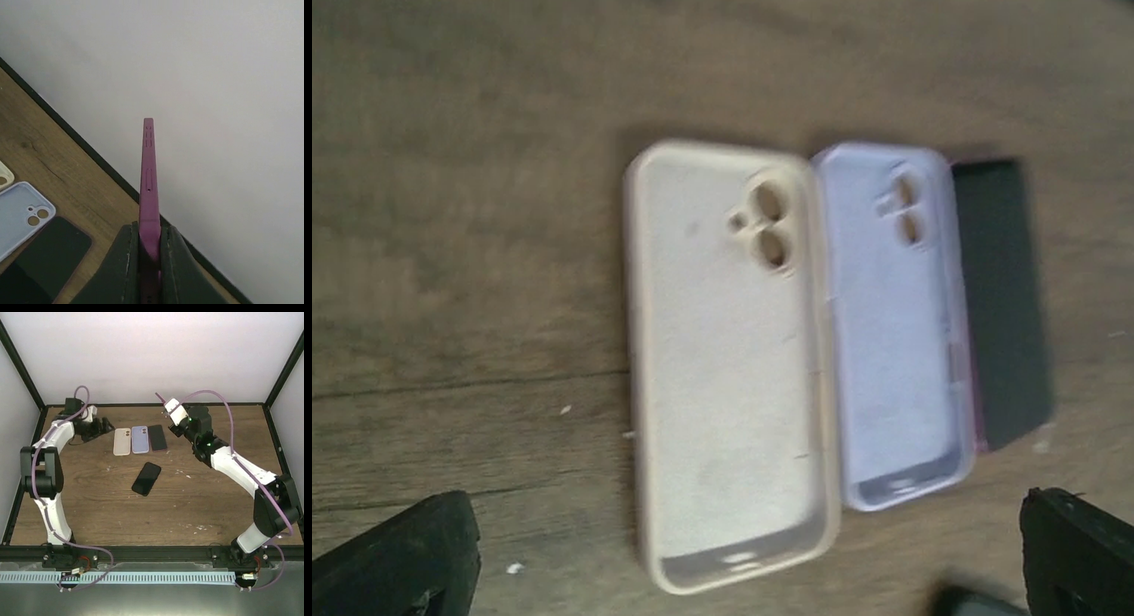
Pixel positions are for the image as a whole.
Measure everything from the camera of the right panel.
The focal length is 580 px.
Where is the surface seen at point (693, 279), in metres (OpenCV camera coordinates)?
(-0.010, -0.010, 0.205)

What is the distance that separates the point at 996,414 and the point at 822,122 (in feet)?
0.56

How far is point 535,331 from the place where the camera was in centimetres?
18.2

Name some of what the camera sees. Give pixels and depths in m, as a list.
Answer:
- cream case [729,361]: 0.211 m

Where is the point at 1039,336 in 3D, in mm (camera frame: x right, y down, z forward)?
(173, 15, 309)

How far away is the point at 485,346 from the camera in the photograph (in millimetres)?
175

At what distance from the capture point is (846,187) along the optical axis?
0.808 feet

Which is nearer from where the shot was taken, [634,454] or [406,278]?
[406,278]

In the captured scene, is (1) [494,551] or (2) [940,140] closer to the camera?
(1) [494,551]

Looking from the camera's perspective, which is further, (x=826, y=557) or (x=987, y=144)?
(x=987, y=144)

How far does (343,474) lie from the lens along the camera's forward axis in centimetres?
15.5

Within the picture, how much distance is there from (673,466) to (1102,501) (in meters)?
0.31

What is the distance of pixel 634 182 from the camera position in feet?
0.63

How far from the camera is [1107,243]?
36.7cm

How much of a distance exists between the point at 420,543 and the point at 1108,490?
40.7 centimetres

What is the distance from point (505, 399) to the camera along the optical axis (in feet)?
0.58

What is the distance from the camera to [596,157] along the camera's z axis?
0.19 metres

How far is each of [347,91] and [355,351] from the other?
0.07 metres
